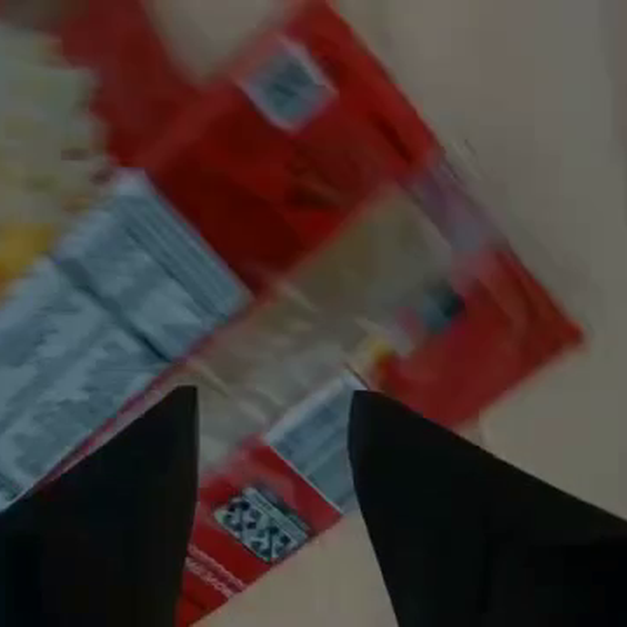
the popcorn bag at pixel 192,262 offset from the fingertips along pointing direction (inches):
1.6
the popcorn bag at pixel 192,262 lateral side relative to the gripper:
left
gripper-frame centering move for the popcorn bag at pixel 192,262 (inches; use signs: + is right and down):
[-0.8, -0.8]
